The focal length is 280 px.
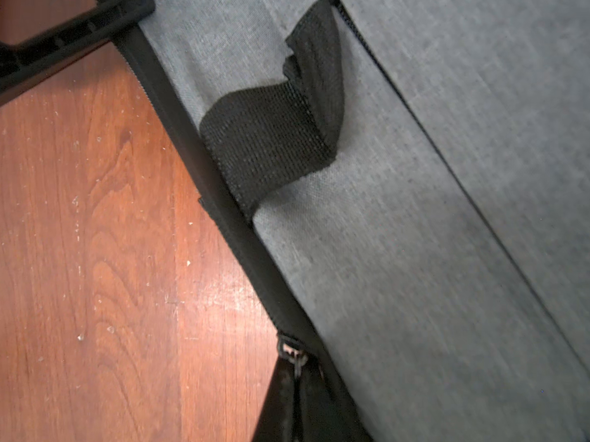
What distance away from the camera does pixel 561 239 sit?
7.4 cm

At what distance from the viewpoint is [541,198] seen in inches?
2.92

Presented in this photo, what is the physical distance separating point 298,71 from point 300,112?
0.041 feet

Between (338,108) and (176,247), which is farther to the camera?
(176,247)

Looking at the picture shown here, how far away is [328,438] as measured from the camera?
63 mm

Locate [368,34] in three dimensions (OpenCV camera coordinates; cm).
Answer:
(2.3, -5.4, 8.3)

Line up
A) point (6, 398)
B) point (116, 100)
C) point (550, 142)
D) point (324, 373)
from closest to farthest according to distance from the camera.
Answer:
point (550, 142) → point (324, 373) → point (116, 100) → point (6, 398)

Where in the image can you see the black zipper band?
[215, 190]

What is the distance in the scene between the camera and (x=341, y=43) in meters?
0.087

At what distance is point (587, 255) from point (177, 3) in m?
0.166

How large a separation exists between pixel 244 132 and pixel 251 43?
0.035 metres

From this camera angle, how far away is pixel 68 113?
0.550 feet

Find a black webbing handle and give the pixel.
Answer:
(280,129)

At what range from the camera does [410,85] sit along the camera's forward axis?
0.081m

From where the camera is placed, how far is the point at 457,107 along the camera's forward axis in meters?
0.078

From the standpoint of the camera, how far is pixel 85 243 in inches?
6.89

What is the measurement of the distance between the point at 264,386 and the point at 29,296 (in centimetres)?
16.8

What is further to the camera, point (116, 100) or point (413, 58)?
point (116, 100)

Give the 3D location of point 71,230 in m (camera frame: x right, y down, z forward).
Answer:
(-0.138, 0.005, 0.177)
